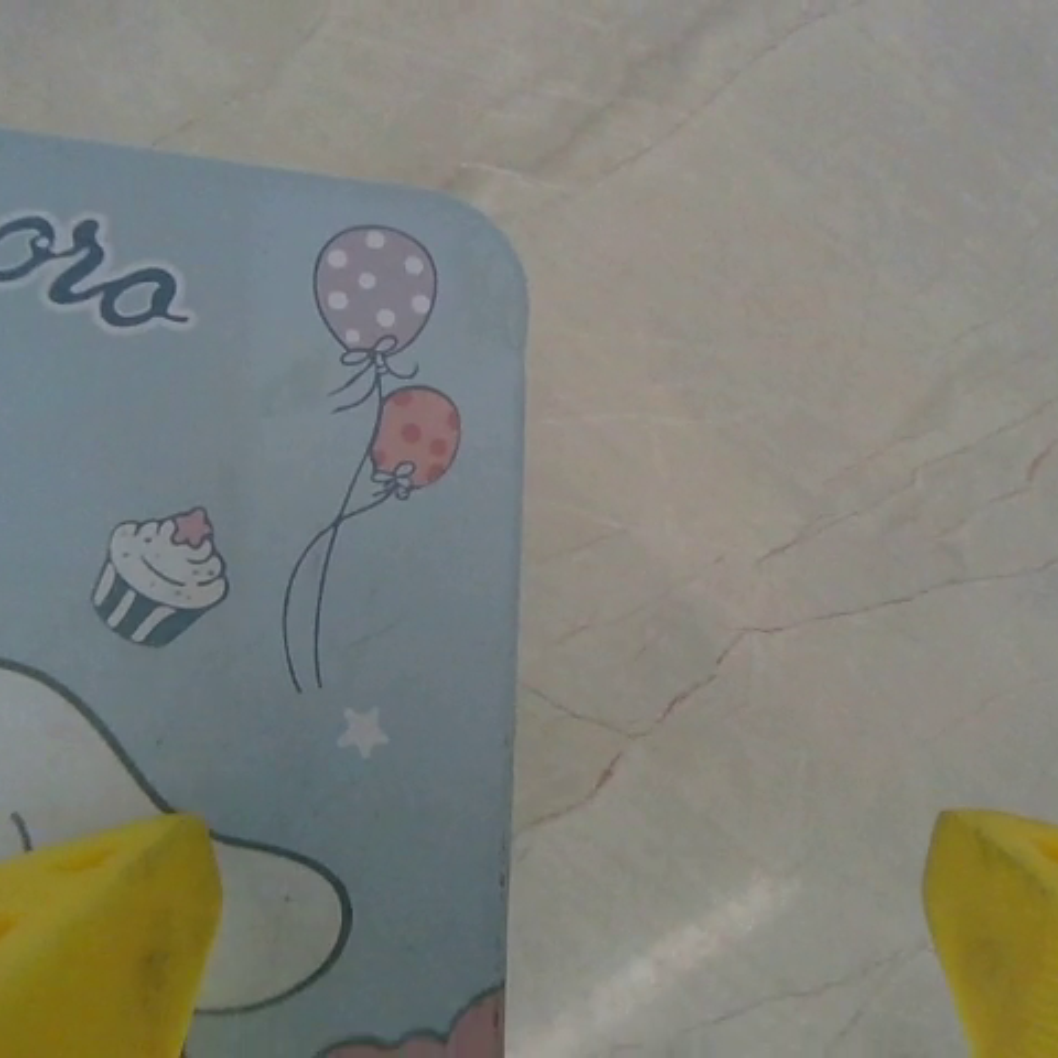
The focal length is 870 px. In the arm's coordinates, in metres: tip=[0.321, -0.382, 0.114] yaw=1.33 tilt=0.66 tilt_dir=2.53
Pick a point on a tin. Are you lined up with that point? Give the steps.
Tin: at (201, 552)
Spot straight below the gripper: (529, 828)
Offset right in the image ≈ -0.040 m
Offset up in the image ≈ 0.034 m
Image right, in the arm's axes = (cos(yaw), sin(yaw)) = (cos(1.33), sin(1.33)) = (0.238, 0.971)
Image up, in the arm's axes = (-sin(yaw), cos(yaw)) = (-0.971, 0.238)
Move = offset right × image right + offset up × image up = -0.040 × (0.238, 0.971) + 0.034 × (-0.971, 0.238) = (-0.043, -0.031) m
Goal = tip + move = (0.321, -0.382) + (-0.043, -0.031) = (0.278, -0.413) m
Distance to move = √((-0.043)² + (-0.031)²) = 0.053 m
Lined up (within 0.02 m)? 0.053 ≥ 0.02, so no
